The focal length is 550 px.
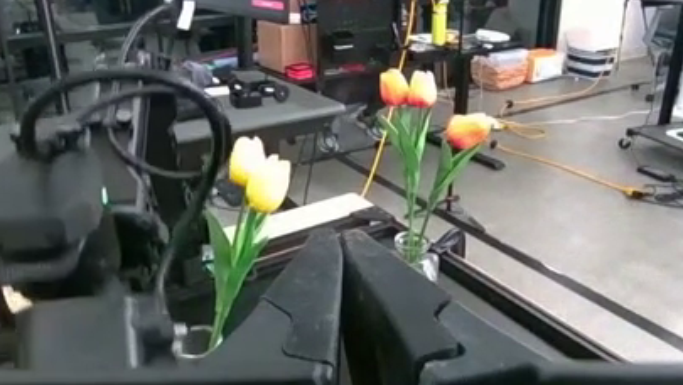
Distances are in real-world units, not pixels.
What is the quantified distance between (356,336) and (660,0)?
161.18 inches

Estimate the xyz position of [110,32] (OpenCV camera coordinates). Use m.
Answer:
(-1.499, -1.033, 3.370)

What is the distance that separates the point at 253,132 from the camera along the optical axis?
3.736 feet

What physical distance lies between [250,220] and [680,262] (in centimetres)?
260.5

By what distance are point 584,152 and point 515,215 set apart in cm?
114.2

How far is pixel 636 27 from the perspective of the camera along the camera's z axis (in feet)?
18.494

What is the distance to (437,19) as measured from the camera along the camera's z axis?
10.396 feet

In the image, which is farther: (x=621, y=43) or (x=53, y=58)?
(x=621, y=43)

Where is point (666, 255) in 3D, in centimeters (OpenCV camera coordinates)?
(145.9, 28.0, 260.4)

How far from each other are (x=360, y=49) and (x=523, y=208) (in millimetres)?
1237

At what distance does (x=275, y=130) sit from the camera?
1.166 meters

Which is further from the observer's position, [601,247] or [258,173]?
[601,247]

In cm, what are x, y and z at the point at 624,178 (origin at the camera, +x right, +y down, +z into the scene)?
(167.6, -9.2, 339.4)

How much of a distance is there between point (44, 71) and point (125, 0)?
686 mm

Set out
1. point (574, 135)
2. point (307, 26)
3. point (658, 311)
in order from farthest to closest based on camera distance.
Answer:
point (574, 135) > point (307, 26) > point (658, 311)

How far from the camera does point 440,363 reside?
0.061 metres

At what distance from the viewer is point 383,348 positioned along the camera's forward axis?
0.076m

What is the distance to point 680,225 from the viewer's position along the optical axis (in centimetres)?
285.1

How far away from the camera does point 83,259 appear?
0.864ft

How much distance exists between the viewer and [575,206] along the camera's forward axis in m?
3.051

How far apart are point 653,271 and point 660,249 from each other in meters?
0.217

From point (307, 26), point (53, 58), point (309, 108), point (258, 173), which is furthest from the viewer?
point (53, 58)

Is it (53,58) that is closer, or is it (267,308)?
(267,308)
